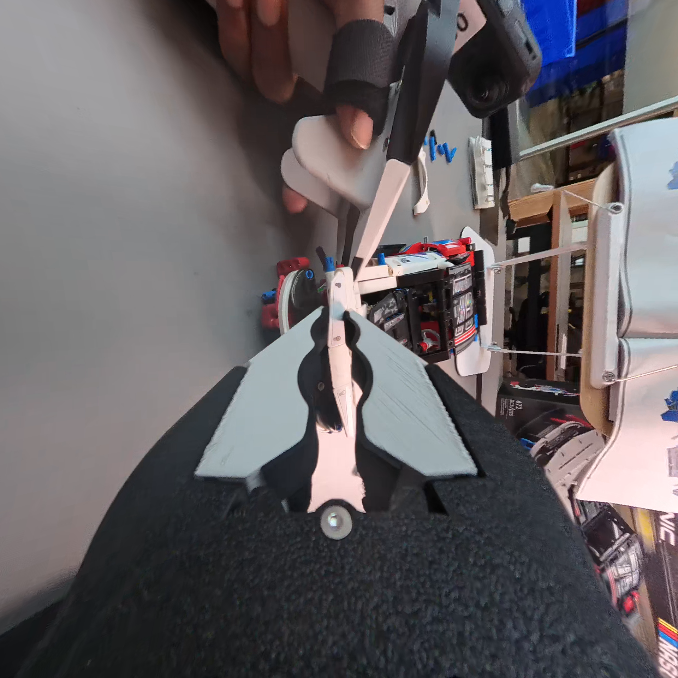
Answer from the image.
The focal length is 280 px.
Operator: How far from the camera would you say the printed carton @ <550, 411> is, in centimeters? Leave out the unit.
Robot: 52.2
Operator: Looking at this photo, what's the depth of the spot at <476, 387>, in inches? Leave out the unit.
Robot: 19.4
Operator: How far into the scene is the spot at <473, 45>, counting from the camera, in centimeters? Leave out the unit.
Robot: 16.9
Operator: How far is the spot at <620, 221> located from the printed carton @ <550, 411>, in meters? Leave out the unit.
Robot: 0.341
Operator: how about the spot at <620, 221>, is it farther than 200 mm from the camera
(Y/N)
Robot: Y
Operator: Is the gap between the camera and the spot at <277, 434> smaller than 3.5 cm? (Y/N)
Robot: N
